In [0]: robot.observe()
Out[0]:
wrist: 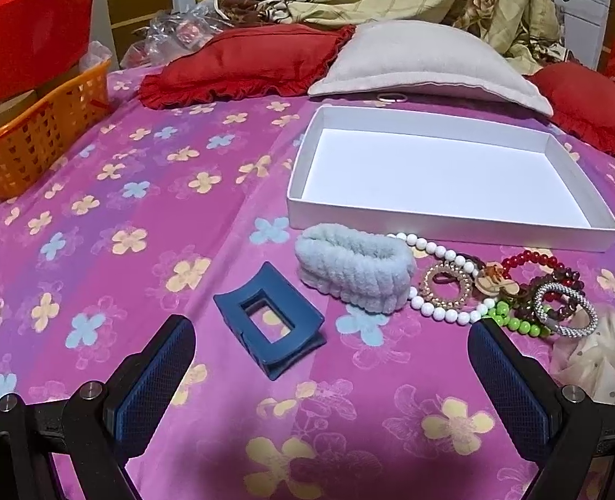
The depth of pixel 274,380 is 8.1 inches.
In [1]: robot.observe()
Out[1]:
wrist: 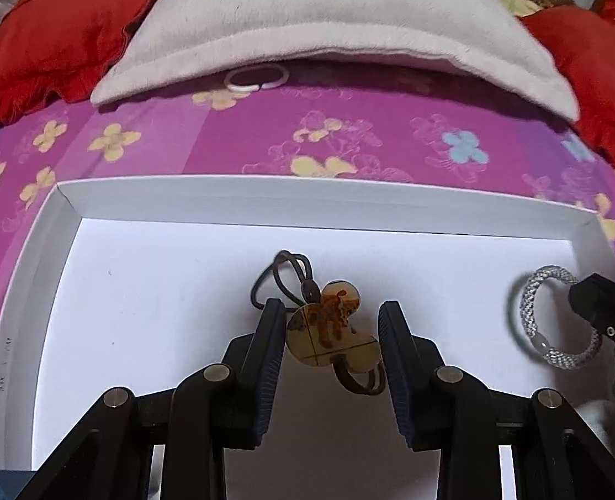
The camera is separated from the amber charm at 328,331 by 5.9 inches.
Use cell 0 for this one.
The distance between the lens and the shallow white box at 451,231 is 10.7 inches.
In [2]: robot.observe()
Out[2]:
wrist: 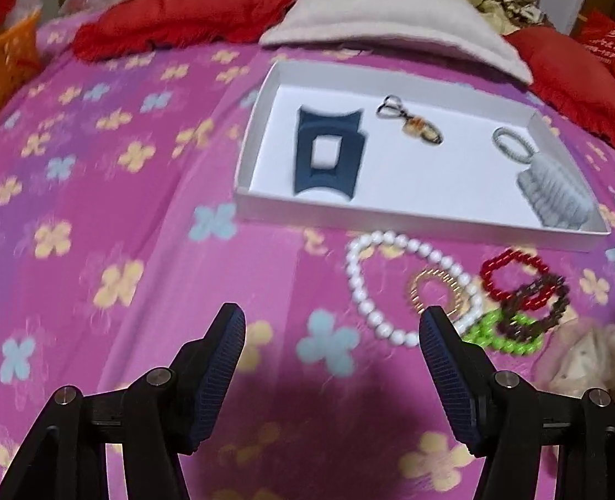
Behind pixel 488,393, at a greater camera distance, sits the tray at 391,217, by 6.3 inches.
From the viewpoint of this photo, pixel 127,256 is 8.8 inches away.
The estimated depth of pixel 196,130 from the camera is 11.8 inches.
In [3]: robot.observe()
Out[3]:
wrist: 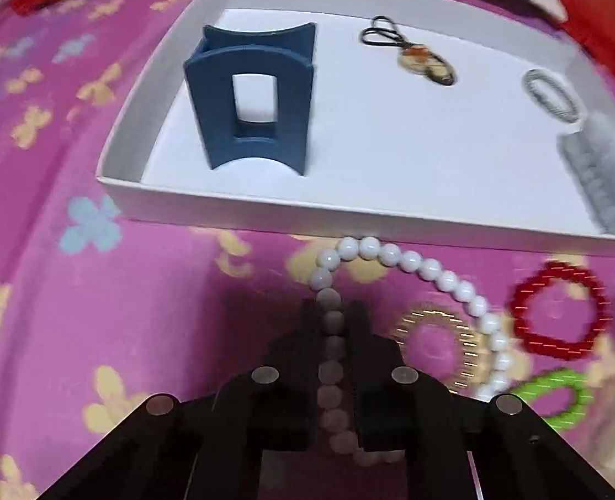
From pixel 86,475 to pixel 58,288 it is 4.4 inches.
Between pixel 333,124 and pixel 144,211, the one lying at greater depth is pixel 333,124.
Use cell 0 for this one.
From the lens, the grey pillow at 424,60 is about 18.6 inches away.
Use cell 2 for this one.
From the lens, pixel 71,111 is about 12.8 inches away.
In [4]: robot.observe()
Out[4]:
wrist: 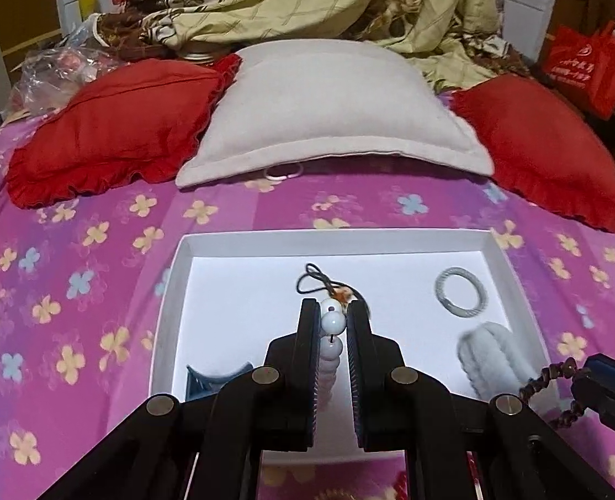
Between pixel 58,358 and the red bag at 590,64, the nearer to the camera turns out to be pixel 58,358.
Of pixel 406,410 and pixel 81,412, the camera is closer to pixel 406,410.
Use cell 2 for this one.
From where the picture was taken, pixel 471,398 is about 2.7 inches away.
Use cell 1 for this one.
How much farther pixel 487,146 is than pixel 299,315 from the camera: 3.0 inches.
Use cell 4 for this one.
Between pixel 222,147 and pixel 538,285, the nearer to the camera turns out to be pixel 538,285.
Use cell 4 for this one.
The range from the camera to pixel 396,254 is 14.3 inches.
